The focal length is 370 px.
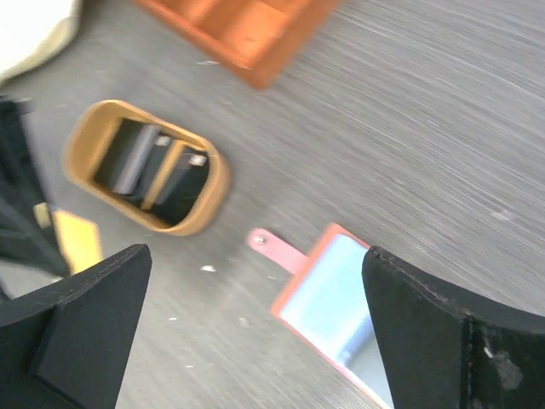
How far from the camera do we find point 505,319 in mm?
75

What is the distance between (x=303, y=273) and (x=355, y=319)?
6.2 cm

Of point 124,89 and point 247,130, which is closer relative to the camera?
point 247,130

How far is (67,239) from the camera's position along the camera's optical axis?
9.06 inches

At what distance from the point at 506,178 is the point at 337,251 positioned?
156 millimetres

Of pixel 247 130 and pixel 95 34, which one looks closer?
pixel 247 130

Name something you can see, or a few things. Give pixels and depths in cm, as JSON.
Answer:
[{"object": "oval wooden tray", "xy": [215, 200], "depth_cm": 37.4}, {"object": "card holder", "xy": [329, 299], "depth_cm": 32.6}]

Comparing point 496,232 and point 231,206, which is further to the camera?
point 231,206

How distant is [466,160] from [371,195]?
3.40 inches

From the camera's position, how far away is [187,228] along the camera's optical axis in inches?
14.50

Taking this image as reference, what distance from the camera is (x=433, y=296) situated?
92mm

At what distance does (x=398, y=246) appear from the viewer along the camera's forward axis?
33.0cm

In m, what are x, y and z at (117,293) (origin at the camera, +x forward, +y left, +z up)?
(0.116, 0.050, -0.029)

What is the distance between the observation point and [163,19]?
0.429 m

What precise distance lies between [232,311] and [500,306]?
295 mm

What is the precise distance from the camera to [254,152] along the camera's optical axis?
389mm

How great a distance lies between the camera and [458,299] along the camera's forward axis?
0.090m

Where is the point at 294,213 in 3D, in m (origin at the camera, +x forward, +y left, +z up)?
(0.363, -0.021, -0.009)
